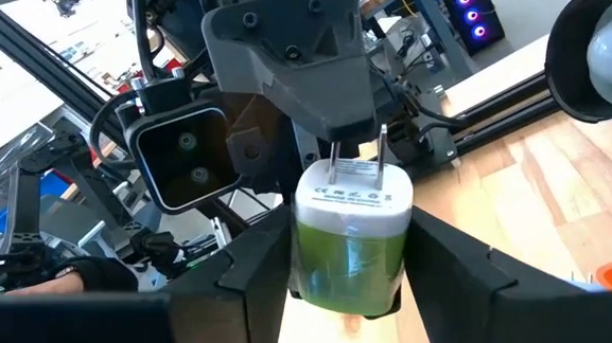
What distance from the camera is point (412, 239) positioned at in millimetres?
93

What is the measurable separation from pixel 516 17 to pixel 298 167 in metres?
2.633

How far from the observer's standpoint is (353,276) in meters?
0.089

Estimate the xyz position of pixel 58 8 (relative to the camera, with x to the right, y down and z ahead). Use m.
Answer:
(-2.262, -1.491, 3.155)

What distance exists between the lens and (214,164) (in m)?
0.176

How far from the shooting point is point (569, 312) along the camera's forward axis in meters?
0.043

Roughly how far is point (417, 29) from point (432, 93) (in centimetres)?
227.5

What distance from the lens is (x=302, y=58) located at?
12.7 cm

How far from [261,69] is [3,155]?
12.251 ft

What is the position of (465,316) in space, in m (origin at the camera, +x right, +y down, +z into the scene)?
(0.032, 0.029, 0.068)

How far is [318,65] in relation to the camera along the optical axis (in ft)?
0.336

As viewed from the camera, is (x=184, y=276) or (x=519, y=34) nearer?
(x=184, y=276)

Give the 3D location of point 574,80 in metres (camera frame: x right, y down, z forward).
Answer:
(0.254, -0.086, 0.313)

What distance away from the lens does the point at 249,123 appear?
163 millimetres

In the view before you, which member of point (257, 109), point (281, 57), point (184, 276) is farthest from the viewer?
point (257, 109)

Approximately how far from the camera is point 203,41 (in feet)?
0.686

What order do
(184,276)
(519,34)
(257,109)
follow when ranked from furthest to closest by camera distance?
(519,34)
(257,109)
(184,276)

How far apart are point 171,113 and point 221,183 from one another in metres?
0.042

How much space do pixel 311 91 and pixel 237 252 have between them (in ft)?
0.151

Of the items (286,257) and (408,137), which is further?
(408,137)

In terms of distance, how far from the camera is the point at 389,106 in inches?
17.77

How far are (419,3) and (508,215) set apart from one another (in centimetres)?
155.7

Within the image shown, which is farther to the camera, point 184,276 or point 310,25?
point 310,25
